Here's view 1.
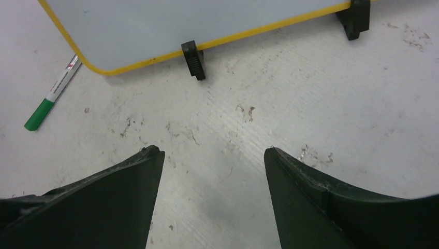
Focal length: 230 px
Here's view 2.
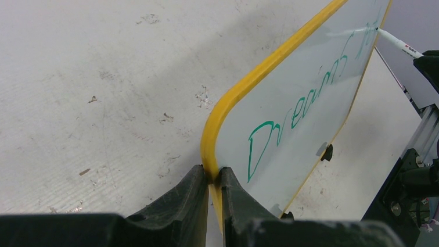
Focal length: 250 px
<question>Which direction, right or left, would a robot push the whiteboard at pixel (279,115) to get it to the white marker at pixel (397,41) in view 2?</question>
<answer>Right.</answer>
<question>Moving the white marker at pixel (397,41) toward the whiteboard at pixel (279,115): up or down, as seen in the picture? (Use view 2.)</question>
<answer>Down.</answer>
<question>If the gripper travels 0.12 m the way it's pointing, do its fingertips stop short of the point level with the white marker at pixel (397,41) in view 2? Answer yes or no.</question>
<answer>Yes.</answer>
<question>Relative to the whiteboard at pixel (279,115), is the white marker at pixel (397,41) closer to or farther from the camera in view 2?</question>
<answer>Farther.</answer>
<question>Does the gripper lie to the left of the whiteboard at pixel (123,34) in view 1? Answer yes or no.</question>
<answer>No.</answer>
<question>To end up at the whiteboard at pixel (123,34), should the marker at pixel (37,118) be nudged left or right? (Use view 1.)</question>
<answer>Right.</answer>
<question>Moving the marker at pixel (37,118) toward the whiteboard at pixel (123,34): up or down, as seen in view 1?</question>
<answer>Up.</answer>
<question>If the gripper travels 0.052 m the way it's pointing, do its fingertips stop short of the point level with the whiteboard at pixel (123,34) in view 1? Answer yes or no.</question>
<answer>Yes.</answer>
